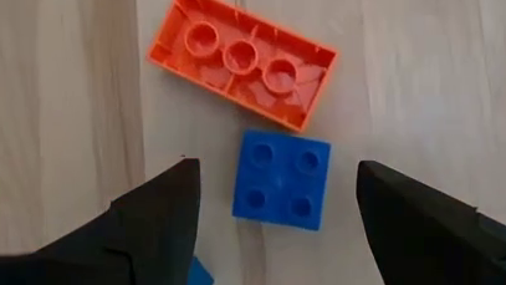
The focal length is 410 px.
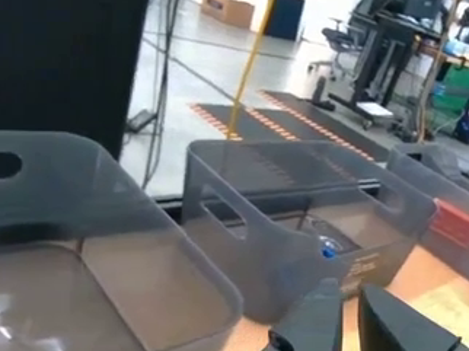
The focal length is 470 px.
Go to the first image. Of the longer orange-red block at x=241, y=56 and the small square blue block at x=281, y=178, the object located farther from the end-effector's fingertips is the longer orange-red block.
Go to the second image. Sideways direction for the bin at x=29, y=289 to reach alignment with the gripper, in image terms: right.
